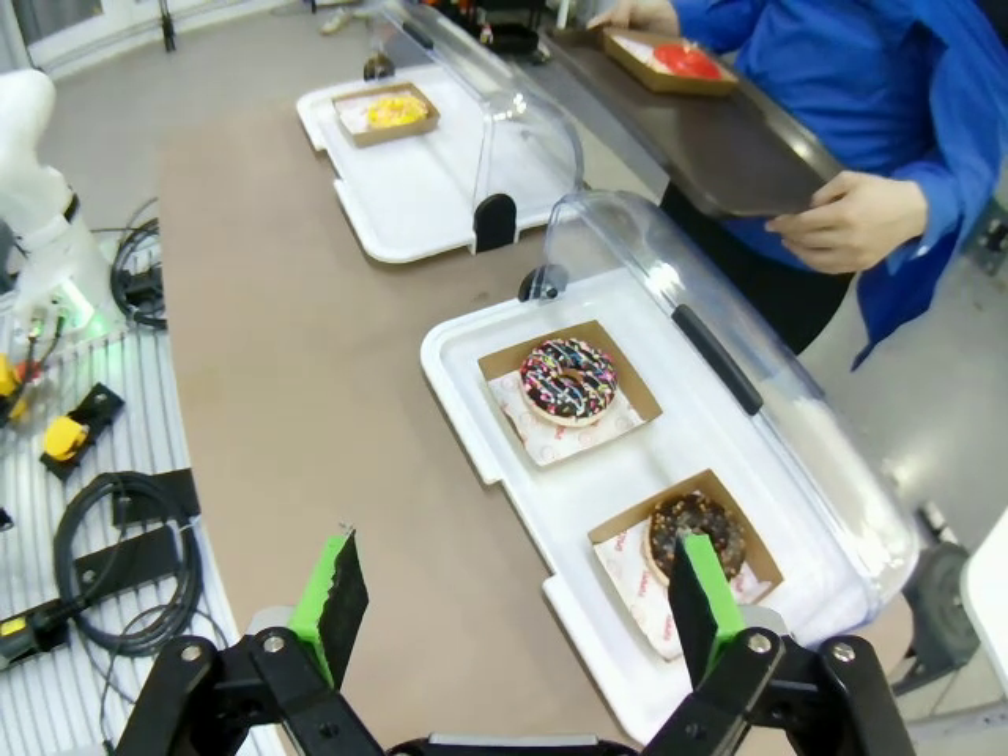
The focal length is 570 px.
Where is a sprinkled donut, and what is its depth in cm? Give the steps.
Position in the image: (569, 378)
Edges: (522, 382), (616, 382)
Apparent size = 616 - 522 = 94 px
True size ≈ 9.1 cm
Depth = focal length · true size / apparent size = 570 · 9.1 / 94 = 55.2 cm
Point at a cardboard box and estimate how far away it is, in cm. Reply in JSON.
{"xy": [663, 82], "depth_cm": 58.6}
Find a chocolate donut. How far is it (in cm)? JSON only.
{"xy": [695, 512], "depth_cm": 48.2}
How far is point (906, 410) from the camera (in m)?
1.806
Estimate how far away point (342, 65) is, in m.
2.606
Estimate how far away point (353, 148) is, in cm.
78.0
